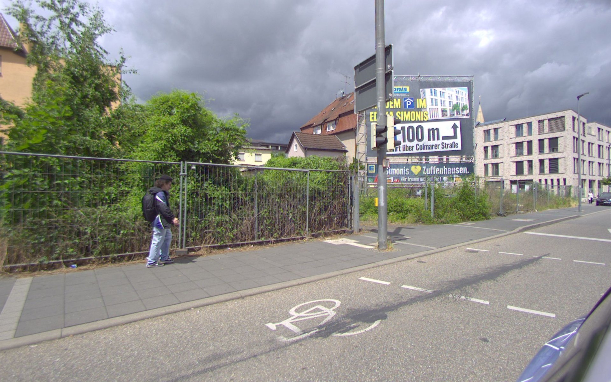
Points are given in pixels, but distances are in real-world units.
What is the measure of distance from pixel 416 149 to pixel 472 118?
11.7 ft

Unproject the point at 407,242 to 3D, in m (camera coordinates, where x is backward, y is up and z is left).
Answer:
(-8.52, -1.42, -2.85)

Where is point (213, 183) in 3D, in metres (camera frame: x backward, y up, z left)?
(-8.21, 0.10, 2.29)

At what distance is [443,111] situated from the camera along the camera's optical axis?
17.2 meters

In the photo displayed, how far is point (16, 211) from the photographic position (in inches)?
214

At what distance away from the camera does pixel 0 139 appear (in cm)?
543

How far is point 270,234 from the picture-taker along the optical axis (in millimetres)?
8340

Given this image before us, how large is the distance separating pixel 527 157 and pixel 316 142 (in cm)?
4779

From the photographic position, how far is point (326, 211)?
31.5 feet

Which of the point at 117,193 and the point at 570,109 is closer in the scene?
the point at 117,193

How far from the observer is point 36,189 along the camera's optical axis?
5.71 m

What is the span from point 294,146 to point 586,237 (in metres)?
23.2

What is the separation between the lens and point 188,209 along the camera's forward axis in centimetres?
730

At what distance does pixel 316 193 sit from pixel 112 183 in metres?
5.49

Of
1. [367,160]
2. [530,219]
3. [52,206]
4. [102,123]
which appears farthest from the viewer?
[367,160]

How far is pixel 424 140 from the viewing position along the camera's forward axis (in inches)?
678

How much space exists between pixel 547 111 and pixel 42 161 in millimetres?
68352

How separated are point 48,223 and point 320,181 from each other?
670 cm

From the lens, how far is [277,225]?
8.40 meters

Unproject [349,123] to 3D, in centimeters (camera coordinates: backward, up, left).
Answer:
(-3745, 727, -572)

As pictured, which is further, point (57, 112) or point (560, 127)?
point (560, 127)

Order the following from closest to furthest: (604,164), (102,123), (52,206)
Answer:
(52,206) < (102,123) < (604,164)

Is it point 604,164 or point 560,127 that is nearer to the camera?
point 560,127
